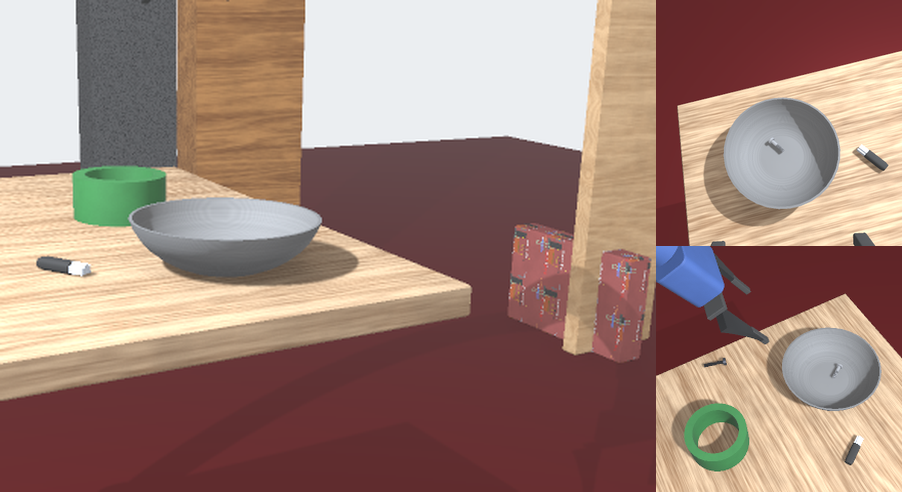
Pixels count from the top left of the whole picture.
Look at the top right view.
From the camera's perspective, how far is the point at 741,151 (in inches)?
16.12

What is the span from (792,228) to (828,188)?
8.4cm

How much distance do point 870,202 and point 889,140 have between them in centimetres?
11.0

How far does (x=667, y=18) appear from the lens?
1.563 metres

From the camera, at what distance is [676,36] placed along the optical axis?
1494 mm

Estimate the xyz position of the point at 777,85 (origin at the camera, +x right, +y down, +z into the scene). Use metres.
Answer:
(-0.002, -0.074, 0.482)

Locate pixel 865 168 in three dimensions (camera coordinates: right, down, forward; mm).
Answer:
(140, 74, 407)

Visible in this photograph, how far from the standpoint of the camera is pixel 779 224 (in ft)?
1.238

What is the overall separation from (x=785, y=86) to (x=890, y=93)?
19.5cm

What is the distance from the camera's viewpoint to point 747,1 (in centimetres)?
158.8

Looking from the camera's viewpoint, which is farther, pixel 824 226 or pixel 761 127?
pixel 761 127

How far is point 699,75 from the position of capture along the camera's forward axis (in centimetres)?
136.2

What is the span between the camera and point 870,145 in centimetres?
42.3

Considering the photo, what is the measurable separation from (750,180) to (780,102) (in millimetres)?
138

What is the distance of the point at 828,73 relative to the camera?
0.487 m

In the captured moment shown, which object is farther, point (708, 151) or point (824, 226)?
point (708, 151)

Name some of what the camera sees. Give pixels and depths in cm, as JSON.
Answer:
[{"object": "plug", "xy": [873, 157], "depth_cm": 40.2}, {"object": "bolt", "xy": [775, 144], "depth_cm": 41.8}, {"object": "bowl", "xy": [777, 168], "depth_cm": 41.0}]
